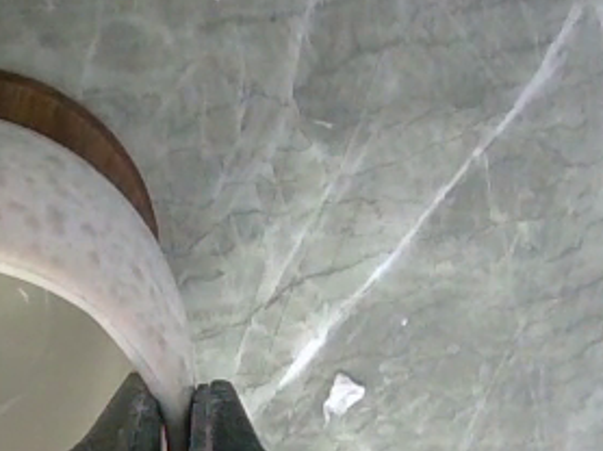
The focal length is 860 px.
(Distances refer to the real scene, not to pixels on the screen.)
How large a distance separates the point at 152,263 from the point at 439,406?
13.1 centimetres

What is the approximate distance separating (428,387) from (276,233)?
6.6cm

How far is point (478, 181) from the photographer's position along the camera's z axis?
9.07 inches

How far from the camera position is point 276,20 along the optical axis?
205 millimetres

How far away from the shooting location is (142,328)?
0.13 metres

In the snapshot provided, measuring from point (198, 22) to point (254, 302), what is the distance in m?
0.07

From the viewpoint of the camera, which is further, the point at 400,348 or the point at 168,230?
the point at 400,348

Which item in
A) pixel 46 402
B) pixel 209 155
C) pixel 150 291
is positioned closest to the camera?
pixel 150 291

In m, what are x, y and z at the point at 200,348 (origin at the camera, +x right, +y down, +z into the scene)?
(-0.027, 0.033, 0.225)

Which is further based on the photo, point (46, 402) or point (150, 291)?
point (46, 402)

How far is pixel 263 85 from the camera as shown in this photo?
8.22 inches

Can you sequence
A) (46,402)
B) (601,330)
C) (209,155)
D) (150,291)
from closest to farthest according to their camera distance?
(150,291)
(46,402)
(209,155)
(601,330)

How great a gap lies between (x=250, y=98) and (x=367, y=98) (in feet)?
0.10

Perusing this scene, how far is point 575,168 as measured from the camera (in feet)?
0.78

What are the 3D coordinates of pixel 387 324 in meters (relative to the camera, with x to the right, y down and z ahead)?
(0.023, 0.027, 0.236)

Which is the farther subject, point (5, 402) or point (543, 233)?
point (543, 233)

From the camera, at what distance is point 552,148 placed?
9.18 inches

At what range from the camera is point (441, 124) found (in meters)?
0.22

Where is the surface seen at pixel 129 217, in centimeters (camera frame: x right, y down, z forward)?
(-3.0, -0.1, 14.8)

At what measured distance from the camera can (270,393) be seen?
23.4cm

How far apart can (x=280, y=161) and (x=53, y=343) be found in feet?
0.23

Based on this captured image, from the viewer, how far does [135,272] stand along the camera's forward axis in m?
0.14
